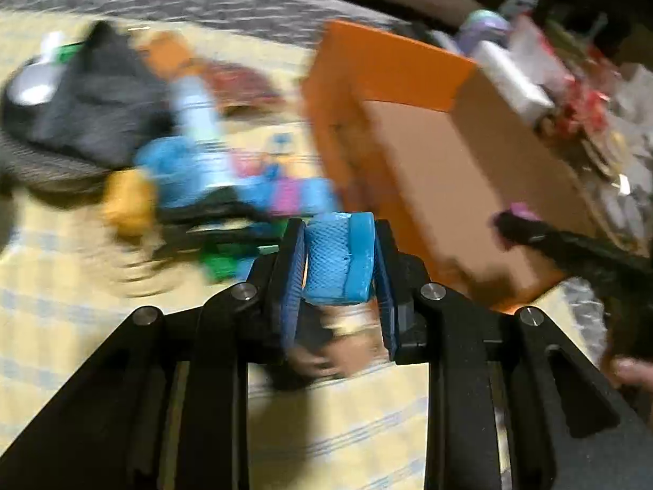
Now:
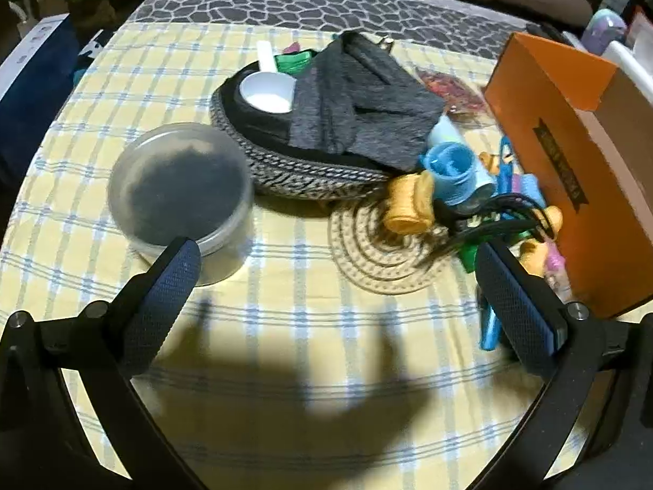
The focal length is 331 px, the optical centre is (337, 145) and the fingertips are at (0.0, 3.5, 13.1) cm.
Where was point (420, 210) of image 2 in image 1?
[125, 209]
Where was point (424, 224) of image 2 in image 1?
[140, 224]
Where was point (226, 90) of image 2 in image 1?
[8, 81]
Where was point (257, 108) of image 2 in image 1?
[20, 99]
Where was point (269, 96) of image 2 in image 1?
[37, 86]
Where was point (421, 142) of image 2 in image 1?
[133, 135]
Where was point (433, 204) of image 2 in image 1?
[154, 203]
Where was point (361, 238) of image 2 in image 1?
[101, 234]
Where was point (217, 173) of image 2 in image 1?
out of view
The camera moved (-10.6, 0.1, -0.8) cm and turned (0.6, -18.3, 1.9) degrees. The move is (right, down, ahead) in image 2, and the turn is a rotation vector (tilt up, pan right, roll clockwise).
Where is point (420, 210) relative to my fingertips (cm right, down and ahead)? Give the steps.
Same point in image 1: (125, 209)
Lens distortion: too large to triangulate
Depth ≈ 18.0 cm
Right of the camera ≈ 4.7 cm
Down from the camera ≈ 3.6 cm
From the fingertips = (right, down, depth) - fingertips = (4.7, 3.6, 18.0) - (0.0, 3.5, 13.1) = (4.7, 0.1, 4.9) cm
Would closing now pinch that exact spot? no
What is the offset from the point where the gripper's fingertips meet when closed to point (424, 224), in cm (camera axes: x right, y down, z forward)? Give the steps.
Same point in image 1: (140, 224)
Lens distortion: too large to triangulate
Depth ≈ 18.4 cm
Right of the camera ≈ 5.1 cm
Down from the camera ≈ 4.6 cm
From the fingertips = (right, down, depth) - fingertips = (5.1, 4.6, 18.4) - (0.0, 3.5, 13.1) = (5.1, 1.1, 5.3) cm
Would closing now pinch that exact spot? no
